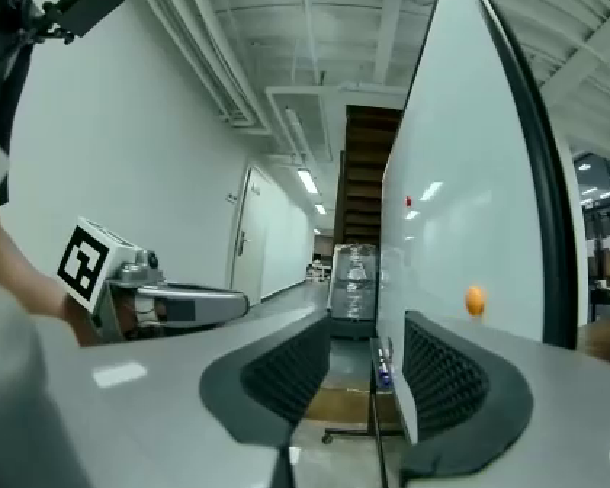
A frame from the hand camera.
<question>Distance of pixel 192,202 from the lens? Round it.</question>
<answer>2.1 m.</answer>
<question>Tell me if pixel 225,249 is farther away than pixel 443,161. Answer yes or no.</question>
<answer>Yes.</answer>
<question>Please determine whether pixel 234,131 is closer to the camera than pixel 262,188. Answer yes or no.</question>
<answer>Yes.</answer>
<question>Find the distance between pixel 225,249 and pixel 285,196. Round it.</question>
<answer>1.9 m.</answer>
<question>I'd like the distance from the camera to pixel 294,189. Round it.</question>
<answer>4.4 m.</answer>
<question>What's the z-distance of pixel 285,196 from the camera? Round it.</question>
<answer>4.3 m.</answer>
